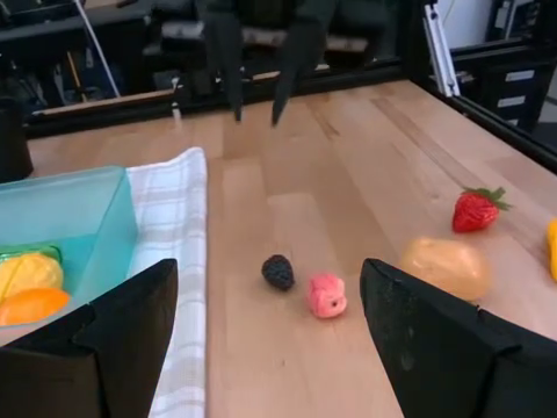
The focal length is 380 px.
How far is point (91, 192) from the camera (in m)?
0.360
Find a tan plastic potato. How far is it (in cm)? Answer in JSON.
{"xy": [445, 261], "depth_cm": 24.4}
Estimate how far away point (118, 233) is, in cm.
30.4
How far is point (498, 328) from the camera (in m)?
0.066
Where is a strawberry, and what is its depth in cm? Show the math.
Pixel: (480, 204)
Endpoints: (456, 210), (509, 208)
Size in the image = √((509 − 456)² + (210 − 208)²) = 53 px
True size ≈ 4.3 cm
Depth = focal length × true size / size in the image = 380 × 4.3 / 53 = 30.8 cm
